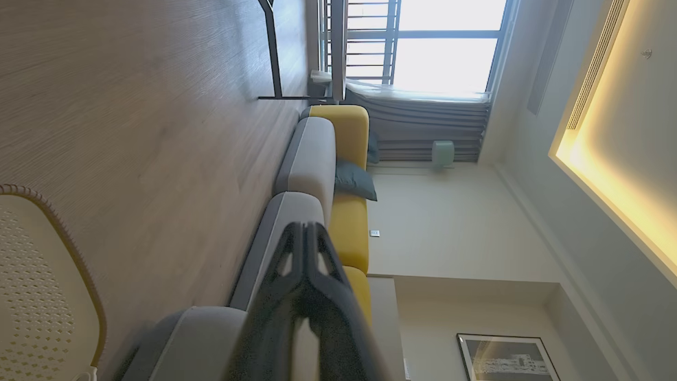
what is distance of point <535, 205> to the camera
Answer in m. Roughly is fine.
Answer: 3.12 meters
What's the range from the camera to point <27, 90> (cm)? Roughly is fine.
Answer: 48 centimeters
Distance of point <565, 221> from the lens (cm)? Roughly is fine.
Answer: 271 centimeters
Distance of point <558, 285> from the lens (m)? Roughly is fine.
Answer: 2.47 meters
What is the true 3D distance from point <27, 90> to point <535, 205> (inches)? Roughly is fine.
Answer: 137 inches
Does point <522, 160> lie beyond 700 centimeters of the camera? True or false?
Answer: false
